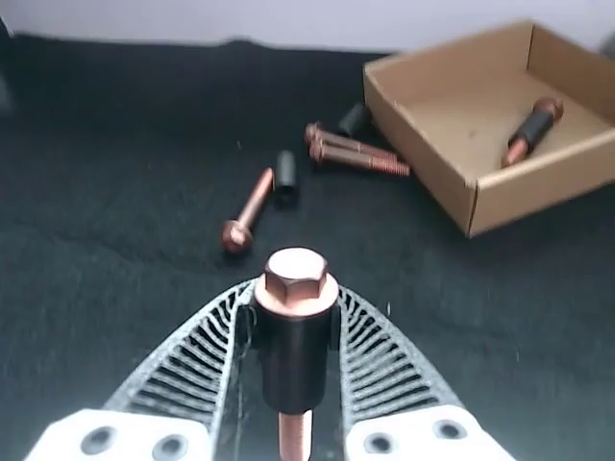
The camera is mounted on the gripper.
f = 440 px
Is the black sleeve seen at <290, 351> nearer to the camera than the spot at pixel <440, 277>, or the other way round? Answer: The black sleeve seen at <290, 351>
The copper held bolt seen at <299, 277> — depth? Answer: 11.3 cm
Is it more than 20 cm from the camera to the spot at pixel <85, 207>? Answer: Yes
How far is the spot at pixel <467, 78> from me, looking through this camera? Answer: 36.5 cm
